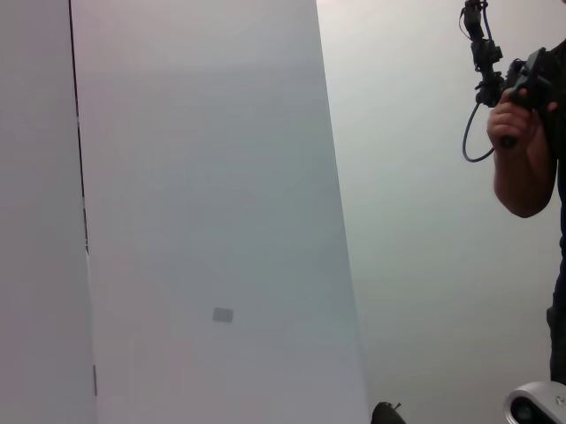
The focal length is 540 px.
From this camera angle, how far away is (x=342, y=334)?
0.810 metres

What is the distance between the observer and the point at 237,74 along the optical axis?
0.856 metres

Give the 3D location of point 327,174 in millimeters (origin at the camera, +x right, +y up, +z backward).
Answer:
(79, 63, -840)

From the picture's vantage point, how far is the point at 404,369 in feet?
5.657

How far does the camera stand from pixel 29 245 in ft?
2.274

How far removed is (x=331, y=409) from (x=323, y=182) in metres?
0.340

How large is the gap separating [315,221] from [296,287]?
4.16 inches

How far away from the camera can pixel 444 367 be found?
1.693 m

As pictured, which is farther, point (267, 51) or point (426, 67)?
point (426, 67)

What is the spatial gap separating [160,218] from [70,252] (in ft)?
0.446

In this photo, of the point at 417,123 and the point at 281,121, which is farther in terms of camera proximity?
the point at 417,123

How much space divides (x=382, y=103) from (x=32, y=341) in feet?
4.647

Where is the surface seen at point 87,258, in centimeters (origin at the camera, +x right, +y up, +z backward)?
(-28.5, -6.6, -81.7)

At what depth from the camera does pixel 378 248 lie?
5.824 feet

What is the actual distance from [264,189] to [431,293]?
1.061 m

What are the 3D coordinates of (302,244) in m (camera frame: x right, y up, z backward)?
(0.039, -0.046, -0.825)

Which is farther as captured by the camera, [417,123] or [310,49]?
[417,123]

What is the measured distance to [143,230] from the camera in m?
0.823

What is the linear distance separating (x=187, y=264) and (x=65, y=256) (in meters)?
0.171

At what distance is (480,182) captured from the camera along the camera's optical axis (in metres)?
1.710

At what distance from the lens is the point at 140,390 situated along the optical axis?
0.797m
